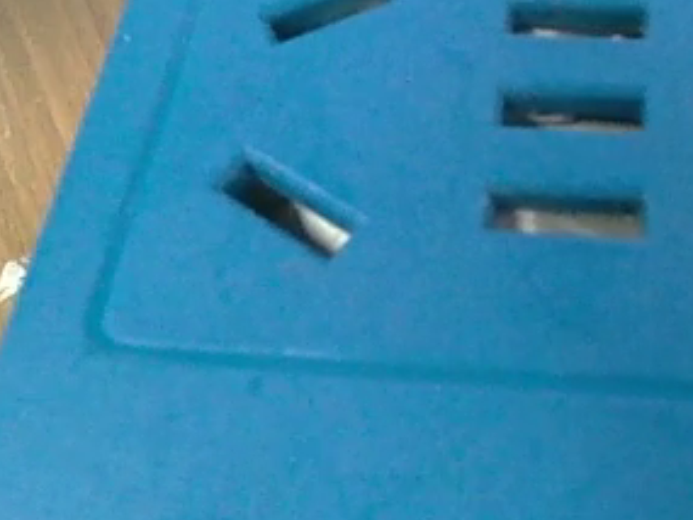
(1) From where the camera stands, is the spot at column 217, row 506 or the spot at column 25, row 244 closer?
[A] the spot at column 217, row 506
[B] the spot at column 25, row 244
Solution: A
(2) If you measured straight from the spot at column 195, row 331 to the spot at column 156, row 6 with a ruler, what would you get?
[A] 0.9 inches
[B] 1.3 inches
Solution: A
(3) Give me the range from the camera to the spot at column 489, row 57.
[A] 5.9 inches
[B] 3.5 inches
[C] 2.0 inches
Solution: C
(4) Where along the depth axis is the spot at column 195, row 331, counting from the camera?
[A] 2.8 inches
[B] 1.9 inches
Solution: B
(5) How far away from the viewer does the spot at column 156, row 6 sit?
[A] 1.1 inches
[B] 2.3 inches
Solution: B
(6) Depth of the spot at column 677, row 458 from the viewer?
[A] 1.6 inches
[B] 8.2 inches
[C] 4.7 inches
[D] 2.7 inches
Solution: A
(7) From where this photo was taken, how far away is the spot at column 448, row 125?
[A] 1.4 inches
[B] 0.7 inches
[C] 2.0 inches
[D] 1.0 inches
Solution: C
